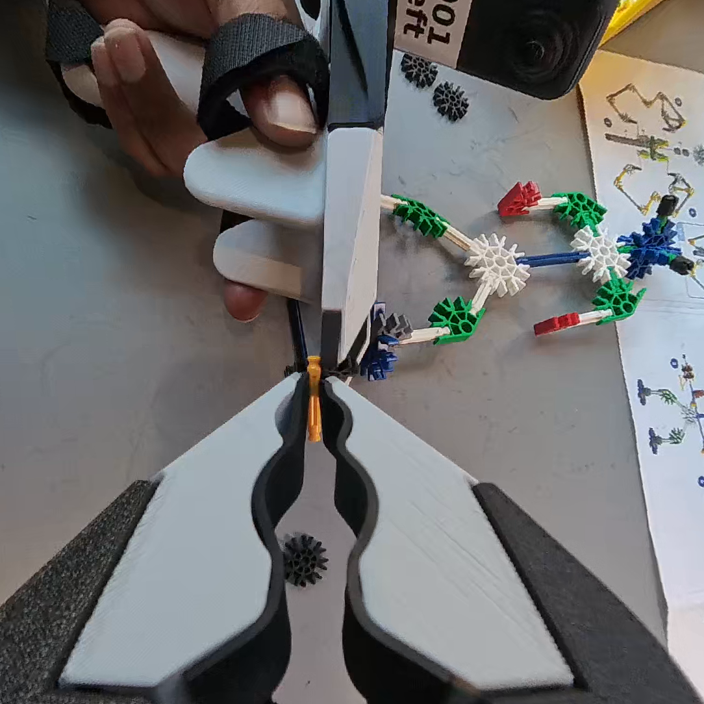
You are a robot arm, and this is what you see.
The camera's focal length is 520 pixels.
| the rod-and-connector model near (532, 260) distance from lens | 317 millimeters |
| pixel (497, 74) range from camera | 241 millimeters |
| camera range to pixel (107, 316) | 229 millimeters |
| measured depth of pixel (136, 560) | 74 millimeters |
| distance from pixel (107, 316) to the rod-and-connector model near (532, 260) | 230 millimeters |
